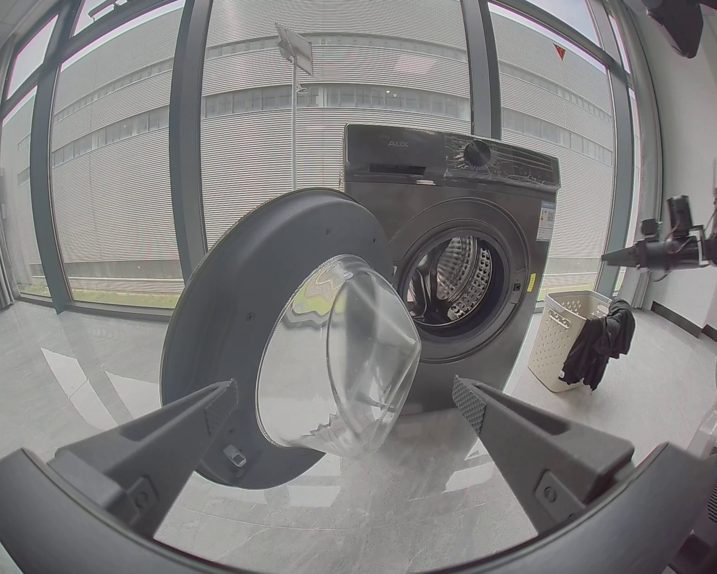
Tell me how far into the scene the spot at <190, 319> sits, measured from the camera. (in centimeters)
Close to 15 centimeters.
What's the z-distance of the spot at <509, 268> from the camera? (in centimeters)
It's roughly 57 centimeters from the lens.
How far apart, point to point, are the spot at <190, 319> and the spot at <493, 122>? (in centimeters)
Just about 132 centimeters.
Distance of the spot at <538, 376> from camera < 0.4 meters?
No
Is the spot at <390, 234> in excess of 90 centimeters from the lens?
No
